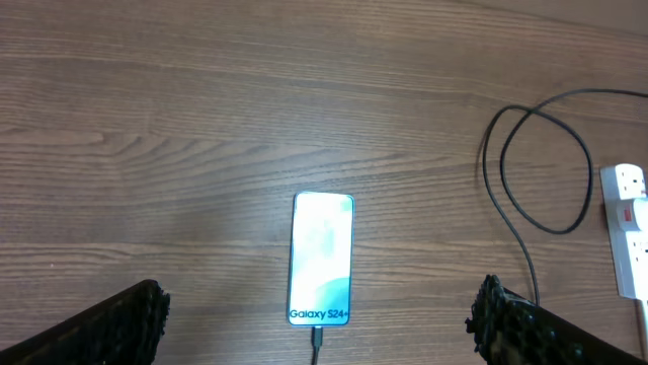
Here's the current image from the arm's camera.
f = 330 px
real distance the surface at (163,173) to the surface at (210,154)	5.7cm
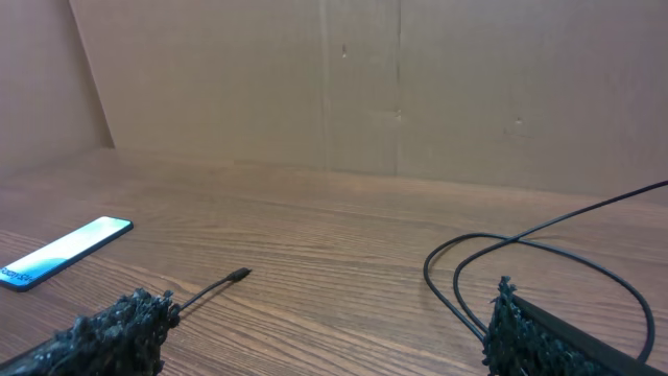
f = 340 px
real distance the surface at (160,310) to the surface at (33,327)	39.5cm
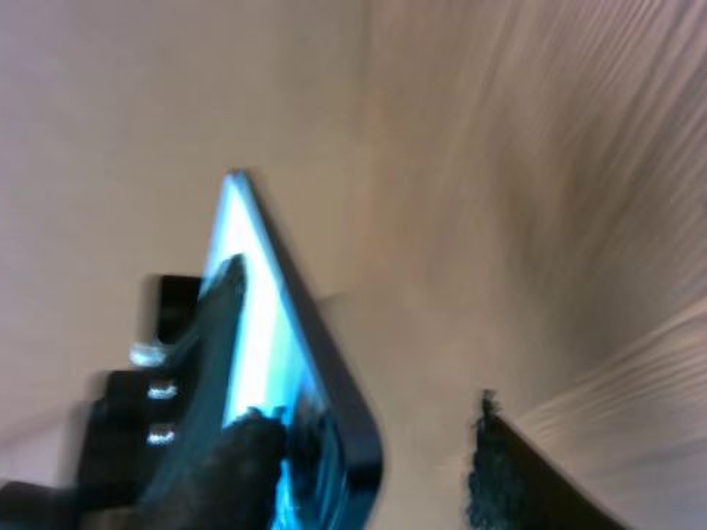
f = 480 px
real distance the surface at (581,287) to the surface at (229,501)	35.6cm
